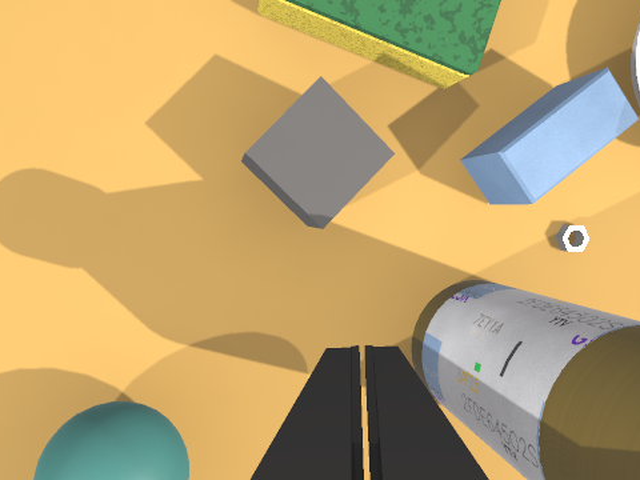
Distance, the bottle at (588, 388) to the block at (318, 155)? 12.4 centimeters
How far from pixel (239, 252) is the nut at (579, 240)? 16.6 centimeters
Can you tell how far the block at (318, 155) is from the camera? 22.6 centimeters
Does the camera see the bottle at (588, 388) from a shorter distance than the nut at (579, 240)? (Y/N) Y
